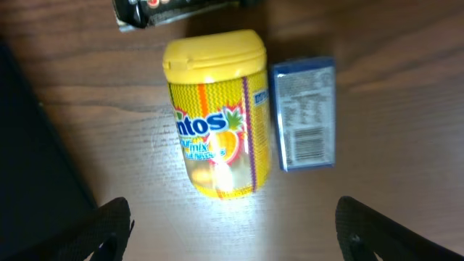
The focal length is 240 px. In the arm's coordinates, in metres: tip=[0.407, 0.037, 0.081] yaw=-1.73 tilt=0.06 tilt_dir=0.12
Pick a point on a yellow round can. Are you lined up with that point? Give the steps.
Yellow round can: at (213, 64)
Spot straight below the gripper: (231, 167)
Offset right in the picture ~ -0.008 m
Offset up in the picture ~ 0.055 m
Picture right, in the arm's axes = (cos(yaw), sin(yaw)) = (cos(-1.73), sin(-1.73)) = (-0.159, -0.987)
Picture up, in the arm's axes = (-sin(yaw), cos(yaw)) = (0.987, -0.159)
Move = offset right * picture right + offset up * picture up = -0.008 * (-0.159, -0.987) + 0.055 * (0.987, -0.159) = (0.056, -0.001) m
Goal = tip + move = (0.407, 0.037) + (0.056, -0.001) = (0.463, 0.036) m
Distance to move = sqrt(0.056**2 + (-0.001)**2) = 0.056 m
Lined up (within 0.02 m)? 0.056 >= 0.02, so no
